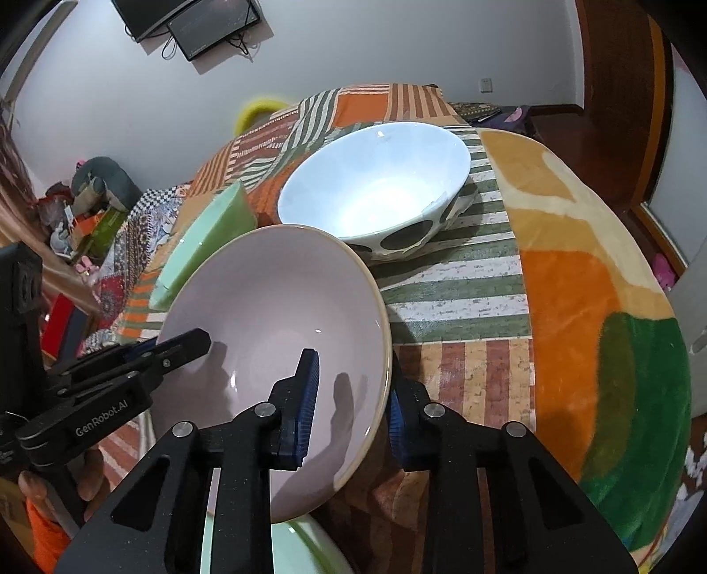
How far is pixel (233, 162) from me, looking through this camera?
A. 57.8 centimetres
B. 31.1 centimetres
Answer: A
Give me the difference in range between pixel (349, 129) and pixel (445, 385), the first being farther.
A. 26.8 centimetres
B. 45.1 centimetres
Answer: A
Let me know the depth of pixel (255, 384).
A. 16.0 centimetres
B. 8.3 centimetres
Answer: A
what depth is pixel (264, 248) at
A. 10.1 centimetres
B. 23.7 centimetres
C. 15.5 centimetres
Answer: C
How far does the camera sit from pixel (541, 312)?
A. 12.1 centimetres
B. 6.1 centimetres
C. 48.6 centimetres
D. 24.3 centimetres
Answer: A
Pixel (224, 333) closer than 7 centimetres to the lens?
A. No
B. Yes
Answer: A
